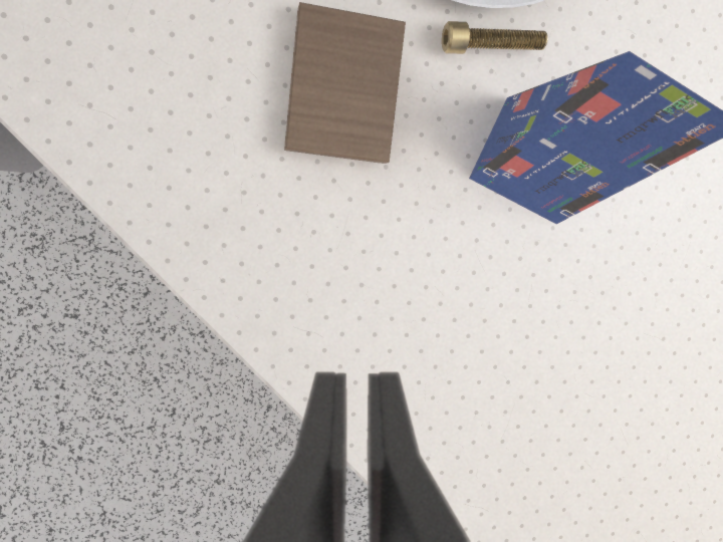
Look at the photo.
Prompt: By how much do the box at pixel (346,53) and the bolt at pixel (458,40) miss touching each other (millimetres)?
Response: around 22 mm

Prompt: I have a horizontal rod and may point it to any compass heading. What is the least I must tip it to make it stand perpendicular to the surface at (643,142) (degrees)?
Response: around 26 degrees

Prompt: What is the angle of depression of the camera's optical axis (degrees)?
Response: around 76 degrees

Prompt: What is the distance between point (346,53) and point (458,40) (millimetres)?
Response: around 57 mm

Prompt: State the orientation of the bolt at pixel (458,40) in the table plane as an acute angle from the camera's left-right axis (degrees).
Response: around 1 degree

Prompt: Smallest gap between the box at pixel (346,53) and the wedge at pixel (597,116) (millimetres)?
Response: around 48 mm

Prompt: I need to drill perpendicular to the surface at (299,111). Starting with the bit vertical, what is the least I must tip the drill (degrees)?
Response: around 0 degrees

